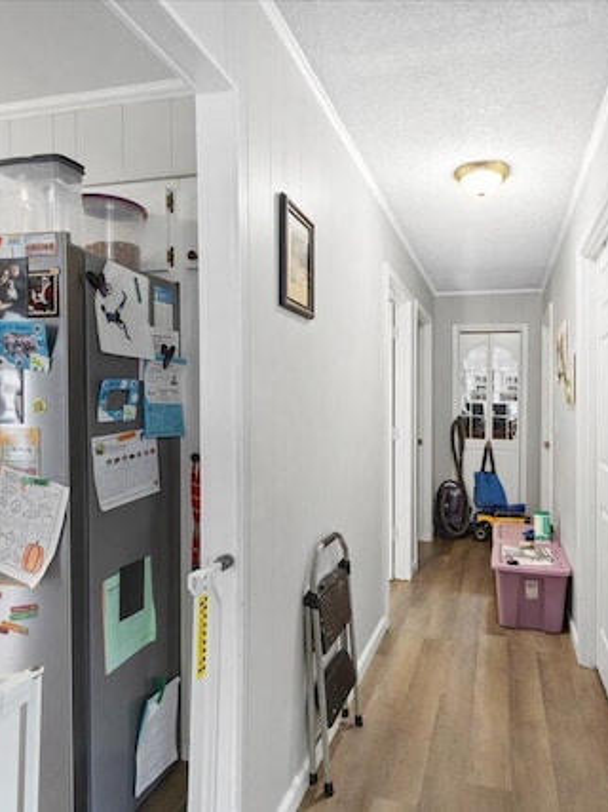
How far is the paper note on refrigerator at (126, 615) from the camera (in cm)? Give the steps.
Edge pixels: (150, 556), (106, 674)
Real span: about 41.7 cm
Span in pixels = sqrt((150 - 106)^2 + (674 - 556)^2) = 126 px
Focal length: about 530 px
Distance = focal length * real span / span in pixels = 530 * 41.7 / 126 = 175.4 cm
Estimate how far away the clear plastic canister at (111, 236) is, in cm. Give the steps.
Edge pixels: (116, 194), (116, 262)
Real span: about 25.7 cm
Span in pixels = 262 - 194 = 68 px
Distance = focal length * real span / span in pixels = 530 * 25.7 / 68 = 200.3 cm
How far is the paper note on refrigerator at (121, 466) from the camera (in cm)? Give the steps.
Edge pixels: (122, 431), (122, 506)
Real span: about 24.8 cm
Span in pixels = 506 - 431 = 75 px
Distance = focal length * real span / span in pixels = 530 * 24.8 / 75 = 175.3 cm
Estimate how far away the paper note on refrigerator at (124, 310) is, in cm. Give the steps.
Edge pixels: (117, 264), (125, 357)
Real span: about 30.9 cm
Span in pixels = sqrt((125 - 117)^2 + (357 - 264)^2) = 93 px
Distance = focal length * real span / span in pixels = 530 * 30.9 / 93 = 176.1 cm
